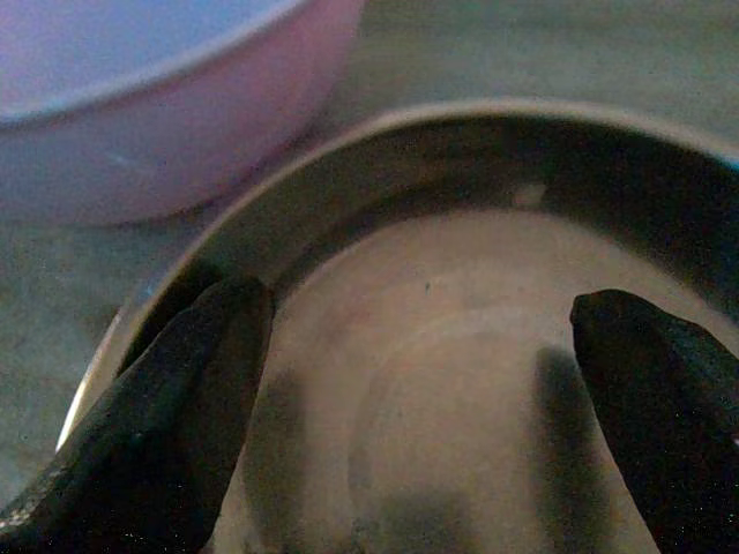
Question: In this picture, how far from the camera is the surface at column 651, row 451?
Answer: Approximately 7.1 cm.

Question: Which is farther away in this picture, the surface at column 284, row 166 or the surface at column 698, row 62?
Answer: The surface at column 698, row 62 is further.

Question: The surface at column 340, row 402 — depth?
Answer: Roughly 10.5 cm from the viewpoint.

